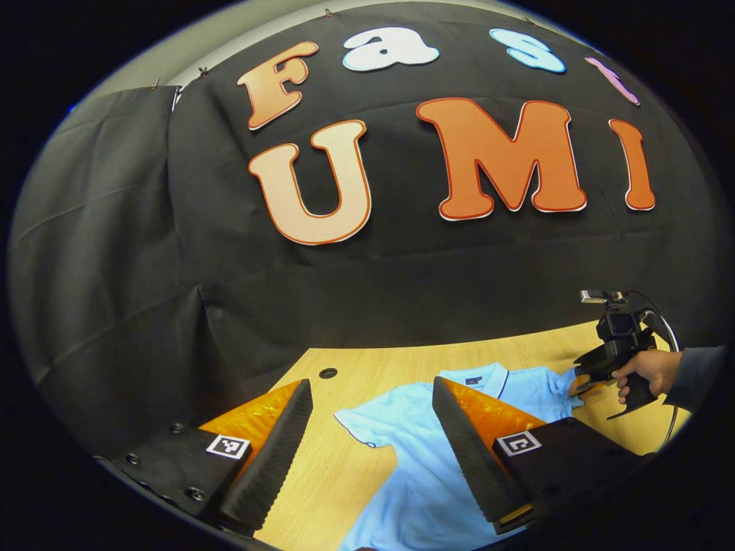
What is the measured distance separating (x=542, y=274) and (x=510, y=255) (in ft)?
0.397

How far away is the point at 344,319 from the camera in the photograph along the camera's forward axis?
740mm

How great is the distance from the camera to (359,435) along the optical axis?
15.66 inches

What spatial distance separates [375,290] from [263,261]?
1.158 feet

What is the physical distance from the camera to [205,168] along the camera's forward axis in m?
0.581

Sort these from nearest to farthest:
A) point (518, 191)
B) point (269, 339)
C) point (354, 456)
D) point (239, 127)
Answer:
1. point (354, 456)
2. point (518, 191)
3. point (239, 127)
4. point (269, 339)

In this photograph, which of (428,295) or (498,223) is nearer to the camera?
(498,223)

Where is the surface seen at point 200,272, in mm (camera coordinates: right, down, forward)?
(-555, -13, 676)

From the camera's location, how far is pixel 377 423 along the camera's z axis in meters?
0.428

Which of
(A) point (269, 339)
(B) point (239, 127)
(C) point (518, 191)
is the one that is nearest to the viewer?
(C) point (518, 191)

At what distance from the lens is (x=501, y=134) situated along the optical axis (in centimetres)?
39.3

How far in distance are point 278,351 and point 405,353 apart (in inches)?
17.66

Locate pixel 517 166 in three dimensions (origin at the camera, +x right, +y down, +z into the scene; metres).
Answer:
(0.331, -0.276, 0.416)

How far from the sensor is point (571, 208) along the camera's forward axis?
414 millimetres

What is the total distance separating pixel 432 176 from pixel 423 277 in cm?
28.8

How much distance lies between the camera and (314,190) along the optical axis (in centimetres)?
56.9

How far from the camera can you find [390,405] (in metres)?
0.480

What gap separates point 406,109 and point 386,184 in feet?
0.718

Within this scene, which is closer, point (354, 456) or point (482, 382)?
point (354, 456)

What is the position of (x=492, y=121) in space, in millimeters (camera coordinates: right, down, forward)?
(275, -390, 385)

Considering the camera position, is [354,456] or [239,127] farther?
[239,127]

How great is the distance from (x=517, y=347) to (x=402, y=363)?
342 mm

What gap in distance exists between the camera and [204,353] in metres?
0.646
